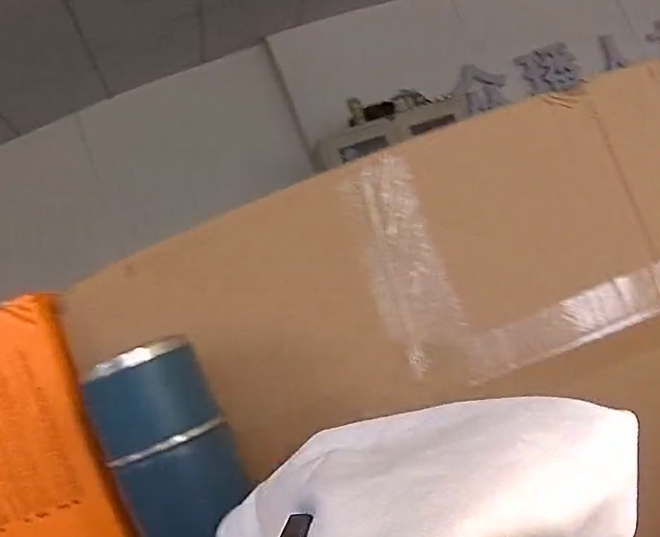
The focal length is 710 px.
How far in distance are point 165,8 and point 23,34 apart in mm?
717

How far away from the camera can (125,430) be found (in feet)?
1.082

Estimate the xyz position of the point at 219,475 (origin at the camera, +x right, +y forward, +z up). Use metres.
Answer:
(-0.054, 0.336, -0.099)

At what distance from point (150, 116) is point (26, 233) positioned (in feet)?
3.193

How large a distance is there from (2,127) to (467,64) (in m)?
2.757

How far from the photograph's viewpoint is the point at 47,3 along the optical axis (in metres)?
2.845

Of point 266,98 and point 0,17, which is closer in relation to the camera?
point 0,17

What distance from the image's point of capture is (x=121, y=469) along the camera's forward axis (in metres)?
0.334

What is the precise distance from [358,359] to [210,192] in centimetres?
371.5

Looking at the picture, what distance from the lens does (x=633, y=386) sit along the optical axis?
0.384m

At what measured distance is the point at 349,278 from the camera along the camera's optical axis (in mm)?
407

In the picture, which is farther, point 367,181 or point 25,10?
point 25,10

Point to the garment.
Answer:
(455, 489)

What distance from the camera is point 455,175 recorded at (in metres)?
0.405

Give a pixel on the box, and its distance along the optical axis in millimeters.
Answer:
[475, 296], 398 millimeters

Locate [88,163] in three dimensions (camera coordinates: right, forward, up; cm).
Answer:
(-138.5, 397.7, 62.5)

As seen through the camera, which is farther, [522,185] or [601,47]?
[601,47]

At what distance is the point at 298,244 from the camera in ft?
1.353

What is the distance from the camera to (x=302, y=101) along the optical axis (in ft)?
13.457
